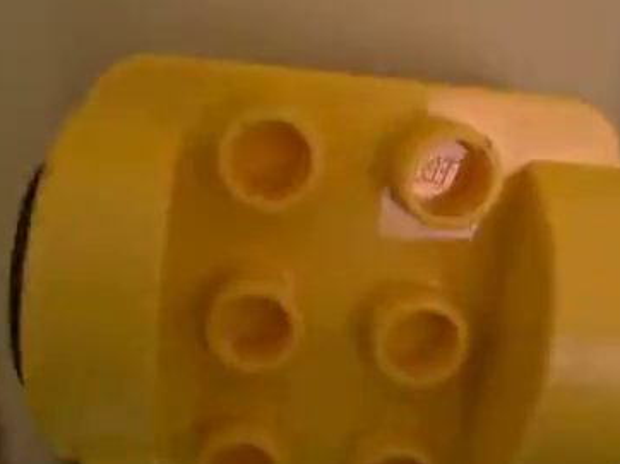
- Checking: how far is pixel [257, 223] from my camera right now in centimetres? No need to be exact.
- Approx. 6 cm.
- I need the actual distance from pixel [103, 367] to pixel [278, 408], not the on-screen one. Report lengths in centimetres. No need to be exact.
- Approx. 2 cm.
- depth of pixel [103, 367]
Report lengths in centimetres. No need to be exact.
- Approx. 6 cm.
